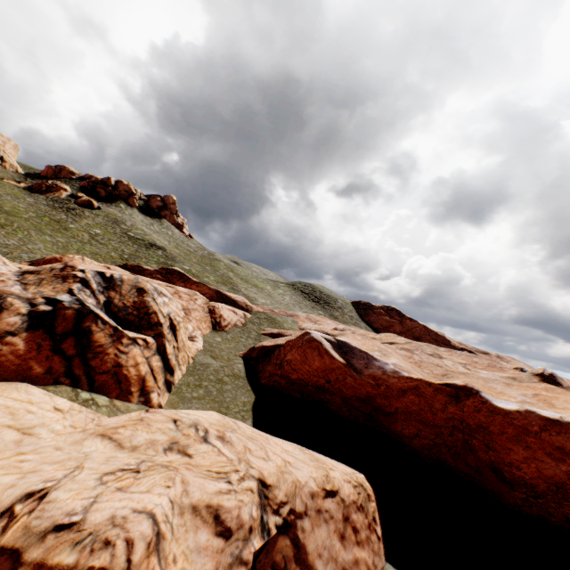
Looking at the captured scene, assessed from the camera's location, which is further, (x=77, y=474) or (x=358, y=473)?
(x=358, y=473)

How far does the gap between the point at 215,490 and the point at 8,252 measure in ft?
99.4

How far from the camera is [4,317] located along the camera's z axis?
1276 centimetres

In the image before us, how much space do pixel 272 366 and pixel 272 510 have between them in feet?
45.4

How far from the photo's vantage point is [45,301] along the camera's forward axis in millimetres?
14203

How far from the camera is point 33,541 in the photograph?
6.26 m

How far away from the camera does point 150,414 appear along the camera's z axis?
1212 centimetres

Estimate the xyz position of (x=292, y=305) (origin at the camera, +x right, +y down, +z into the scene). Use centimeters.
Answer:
(145, 384, 5466)

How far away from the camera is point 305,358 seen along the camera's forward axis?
21.7 metres

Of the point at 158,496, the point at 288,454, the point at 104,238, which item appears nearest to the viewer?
the point at 158,496

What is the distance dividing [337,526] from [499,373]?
3744 cm

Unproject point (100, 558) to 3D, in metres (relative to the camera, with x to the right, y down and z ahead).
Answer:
(-3.97, 5.89, 6.12)

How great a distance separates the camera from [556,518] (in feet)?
57.0

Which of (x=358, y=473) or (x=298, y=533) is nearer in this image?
(x=298, y=533)

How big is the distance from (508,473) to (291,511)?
51.0 ft

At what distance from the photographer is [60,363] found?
13.4 meters

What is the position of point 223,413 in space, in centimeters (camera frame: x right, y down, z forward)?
(-387, 816, 1806)

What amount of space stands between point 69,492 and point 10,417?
4522 millimetres

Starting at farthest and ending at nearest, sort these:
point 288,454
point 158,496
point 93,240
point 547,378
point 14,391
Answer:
point 93,240
point 547,378
point 288,454
point 14,391
point 158,496

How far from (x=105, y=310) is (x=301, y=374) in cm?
1417

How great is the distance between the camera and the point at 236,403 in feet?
63.9

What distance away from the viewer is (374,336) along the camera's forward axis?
33250 millimetres
